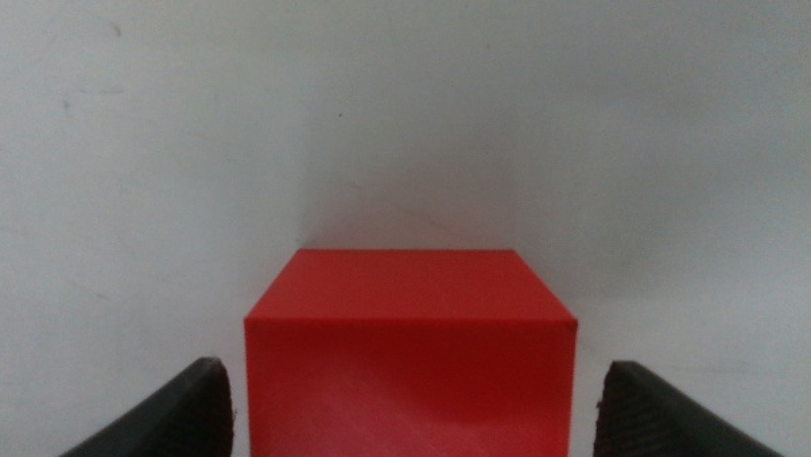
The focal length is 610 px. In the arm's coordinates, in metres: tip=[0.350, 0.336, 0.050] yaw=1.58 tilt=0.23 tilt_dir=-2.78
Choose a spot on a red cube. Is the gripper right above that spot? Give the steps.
Red cube: at (411, 371)
Spot straight below the gripper: (414, 403)
Gap right in the picture ≈ 0.000 m
Gap up in the picture ≈ 0.013 m
Picture right, in the arm's axes = (cos(yaw), sin(yaw)) = (cos(1.58), sin(1.58)) = (-0.009, 1.000)
Picture up, in the arm's axes = (-sin(yaw), cos(yaw)) = (-1.000, -0.009)
Move = gap right × picture right + gap up × picture up = 0.000 × (-0.009, 1.000) + 0.013 × (-1.000, -0.009) = (-0.013, 0.000) m
Goal = tip + move = (0.350, 0.336) + (-0.013, 0.000) = (0.337, 0.336) m
Distance to move = √((-0.013)² + 0.000²) = 0.013 m
Lined up (within 0.02 m)? 0.013 < 0.02, so yes
